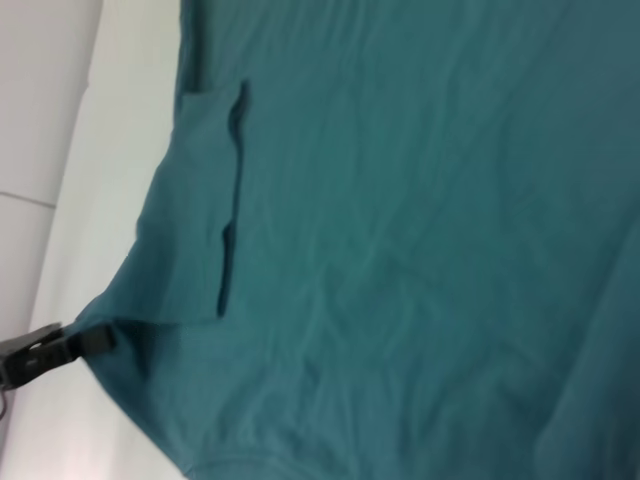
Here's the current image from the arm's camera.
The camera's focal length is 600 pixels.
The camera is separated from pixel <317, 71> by 38.6 cm.
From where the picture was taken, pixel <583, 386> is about 20.1 cm away.
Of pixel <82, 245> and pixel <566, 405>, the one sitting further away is pixel <82, 245>.
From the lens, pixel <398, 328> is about 27.6 cm away.
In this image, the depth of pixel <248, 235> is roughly 40.6 cm.
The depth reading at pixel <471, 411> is 23.4 cm.
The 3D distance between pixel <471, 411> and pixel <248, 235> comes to 21.4 cm.
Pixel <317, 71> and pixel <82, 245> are 44.8 cm apart.
